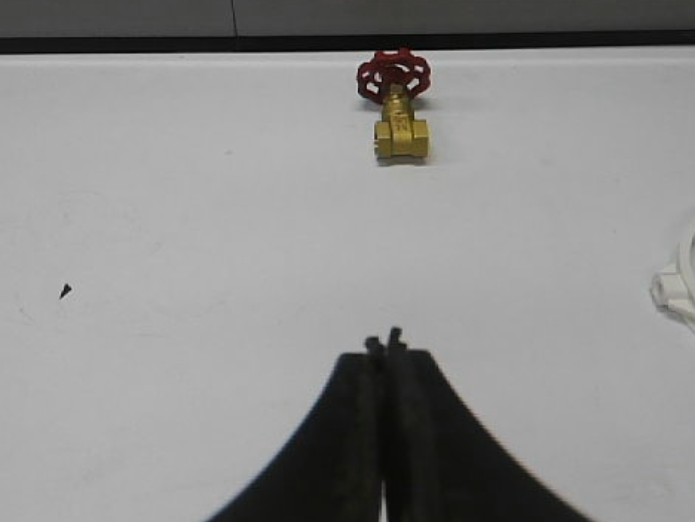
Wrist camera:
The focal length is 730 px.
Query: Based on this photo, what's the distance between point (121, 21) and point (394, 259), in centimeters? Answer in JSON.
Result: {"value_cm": 29.6}
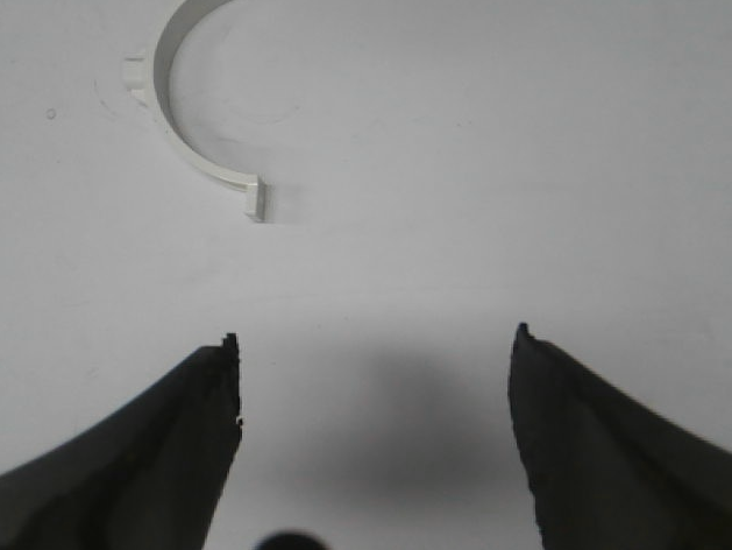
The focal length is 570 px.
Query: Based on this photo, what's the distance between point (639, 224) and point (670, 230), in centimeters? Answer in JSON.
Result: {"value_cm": 1.6}
